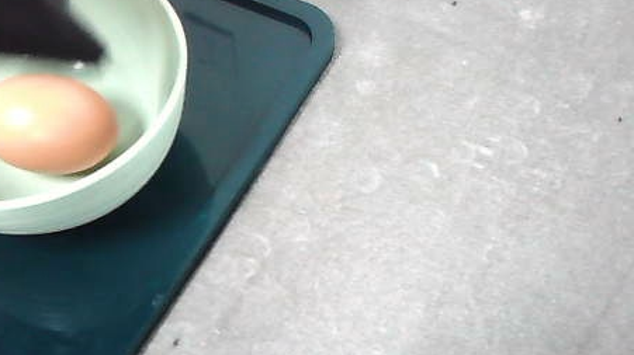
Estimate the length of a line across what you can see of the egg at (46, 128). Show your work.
Physical span ≈ 4.3 cm
Edges: (46, 75), (46, 171)
Span in pixels = 171 − 75 = 96 px
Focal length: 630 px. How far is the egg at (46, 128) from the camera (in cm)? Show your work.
Depth = focal length × physical span ÷ span in pixels = 630 × 4.3 ÷ 96 = 28.2 cm
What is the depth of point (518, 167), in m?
0.299
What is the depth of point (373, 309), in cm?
26.9
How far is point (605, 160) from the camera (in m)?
0.300
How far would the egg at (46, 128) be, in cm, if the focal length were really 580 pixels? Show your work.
Depth = focal length × physical span ÷ span in pixels = 580 × 4.3 ÷ 96 = 26.0 cm
